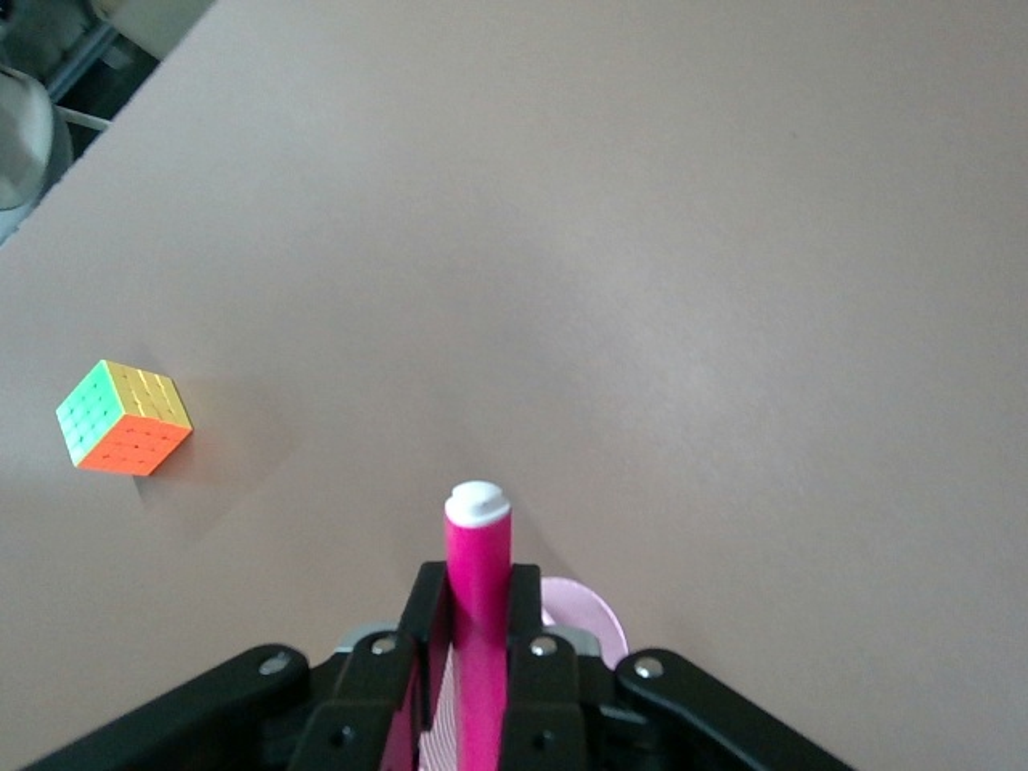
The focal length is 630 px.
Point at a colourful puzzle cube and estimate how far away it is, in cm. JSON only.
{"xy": [122, 416], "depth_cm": 44.6}
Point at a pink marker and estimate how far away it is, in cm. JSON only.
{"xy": [479, 561], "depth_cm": 13.9}
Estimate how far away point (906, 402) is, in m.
0.299
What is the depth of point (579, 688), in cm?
10.6
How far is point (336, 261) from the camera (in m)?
0.476
